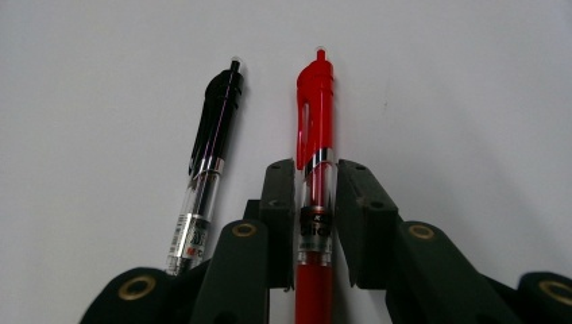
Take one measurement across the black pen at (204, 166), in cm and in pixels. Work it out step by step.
Physical span ≈ 1.3 cm
Edge pixels: (190, 163), (221, 171)
Apparent span = √((221 - 190)² + (171 - 163)²) = 32 px
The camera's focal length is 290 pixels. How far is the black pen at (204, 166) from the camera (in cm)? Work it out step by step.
Depth = focal length × physical span / apparent span = 290 × 1.3 / 32 = 11.8 cm
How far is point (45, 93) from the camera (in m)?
0.154
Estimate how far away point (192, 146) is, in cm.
13.1
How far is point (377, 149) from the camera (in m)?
0.121
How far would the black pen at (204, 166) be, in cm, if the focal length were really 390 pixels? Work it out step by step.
Depth = focal length × physical span / apparent span = 390 × 1.3 / 32 = 15.8 cm
